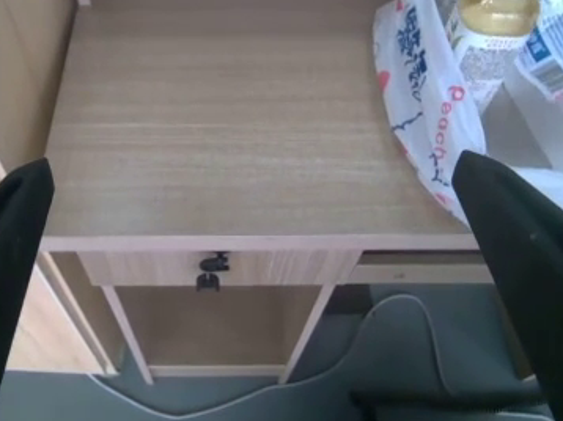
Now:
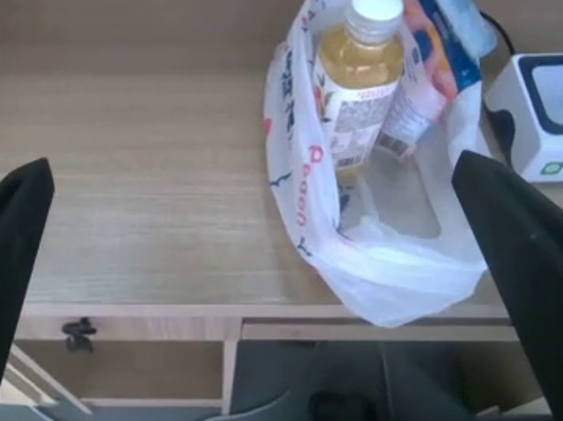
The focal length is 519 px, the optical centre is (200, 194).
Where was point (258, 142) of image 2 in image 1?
[371, 95]
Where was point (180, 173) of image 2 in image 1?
[299, 123]
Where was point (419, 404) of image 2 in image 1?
[468, 372]
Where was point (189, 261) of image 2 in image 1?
[321, 198]
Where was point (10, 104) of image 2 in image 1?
[128, 63]
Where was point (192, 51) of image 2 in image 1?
[292, 16]
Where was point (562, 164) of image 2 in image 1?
out of view
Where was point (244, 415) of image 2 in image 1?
[299, 384]
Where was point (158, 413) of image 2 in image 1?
[217, 383]
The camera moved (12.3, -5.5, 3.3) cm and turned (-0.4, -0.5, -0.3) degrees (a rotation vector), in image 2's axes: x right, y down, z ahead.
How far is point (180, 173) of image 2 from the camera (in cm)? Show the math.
Match in image 1: (299, 123)
Lens distortion: small
Without the rotation = (299, 123) rotated by (0.4, 0.5, 0.3) degrees = (304, 120)
Parallax in x = 304 - 180 = 124 px
Pixels from centre = 304 - 200 = 104 px
Depth = (focal length · move right - pixels from centre · move ahead) / parallax = (519 · 12.3 - 104 · 3.3) / 124 = (6383.7 - 343.2) / 124 = 6040.5 / 124 = 48.7 cm
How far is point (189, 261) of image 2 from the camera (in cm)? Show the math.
Match in image 1: (321, 198)
Lens distortion: small
Without the rotation = (321, 198) rotated by (0.4, 0.5, 0.3) degrees = (326, 195)
Parallax in x = 326 - 189 = 137 px
Pixels from centre = 326 - 200 = 126 px
Depth = (focal length · move right - pixels from centre · move ahead) / parallax = (519 · 12.3 - 126 · 3.3) / 137 = (6383.7 - 415.8) / 137 = 5967.9 / 137 = 43.6 cm
